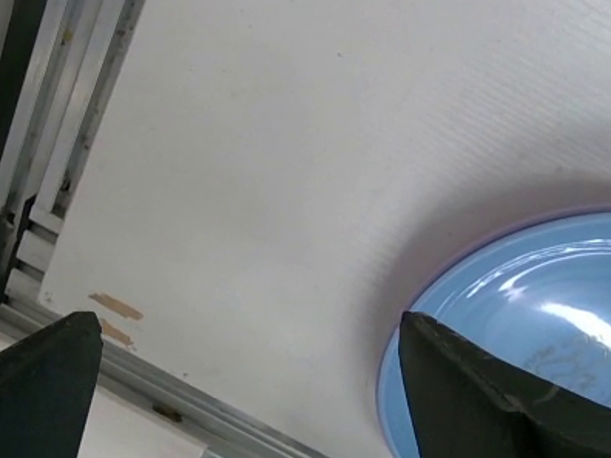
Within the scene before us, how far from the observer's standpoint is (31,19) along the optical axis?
1.061ft

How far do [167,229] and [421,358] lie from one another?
0.209 metres

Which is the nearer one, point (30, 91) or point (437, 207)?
point (437, 207)

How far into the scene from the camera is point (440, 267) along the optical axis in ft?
0.980

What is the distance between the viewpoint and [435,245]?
29.5 centimetres

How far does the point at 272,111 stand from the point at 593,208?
0.150 metres

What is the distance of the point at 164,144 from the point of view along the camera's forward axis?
29.4 centimetres

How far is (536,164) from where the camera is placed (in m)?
0.275

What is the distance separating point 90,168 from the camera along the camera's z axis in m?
0.304

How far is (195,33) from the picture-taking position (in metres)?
0.272

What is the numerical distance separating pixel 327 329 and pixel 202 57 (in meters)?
0.151

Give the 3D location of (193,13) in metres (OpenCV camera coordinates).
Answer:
(-0.050, -0.095, 0.268)

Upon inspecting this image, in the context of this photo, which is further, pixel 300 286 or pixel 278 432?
pixel 278 432

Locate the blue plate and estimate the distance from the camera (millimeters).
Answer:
[604, 327], 299 millimeters

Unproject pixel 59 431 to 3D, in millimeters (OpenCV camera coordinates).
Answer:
(-50, 41, 117)

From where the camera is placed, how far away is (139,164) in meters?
0.299

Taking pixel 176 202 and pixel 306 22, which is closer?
pixel 306 22

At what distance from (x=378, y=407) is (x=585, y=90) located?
17.8cm
